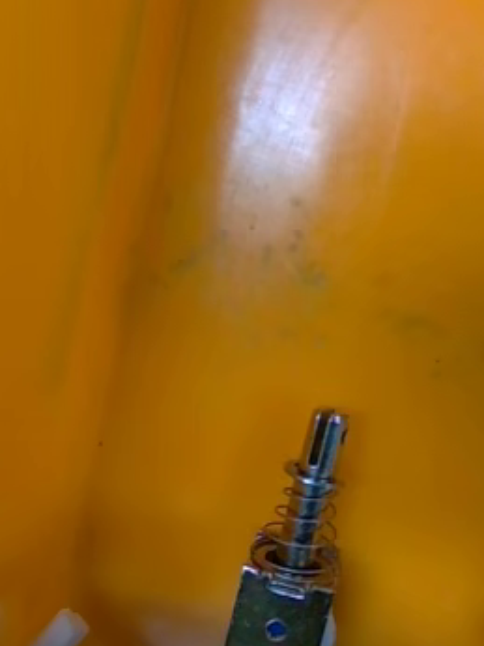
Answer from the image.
Between pixel [352, 486] and pixel [12, 282], the one closer to the camera is pixel [12, 282].
Between pixel [393, 434] and pixel [53, 0], the one closer to the camera is pixel [53, 0].
Measured from the camera, pixel [73, 266] is 10.1 cm away.
Along the camera's viewing axis, pixel [12, 379] is 9.4 cm out.
In this image, the depth of pixel [397, 224] is roughly 10.9 cm.
